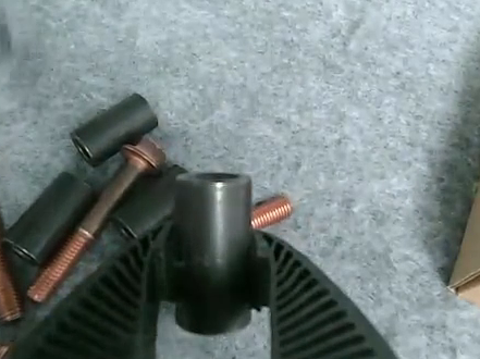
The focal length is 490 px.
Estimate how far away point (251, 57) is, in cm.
24.8
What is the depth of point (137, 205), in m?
0.186
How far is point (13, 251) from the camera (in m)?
0.179
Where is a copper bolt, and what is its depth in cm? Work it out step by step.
Position in the image: (144, 156)
Opposite edges: (27, 291), (154, 142)
Apparent size = sqrt((154 - 27)^2 + (291 - 142)^2) = 196 px
Physical size: about 7.1 cm
Distance from the camera = focal length * physical size / apparent size = 490 * 7.1 / 196 = 17.8 cm
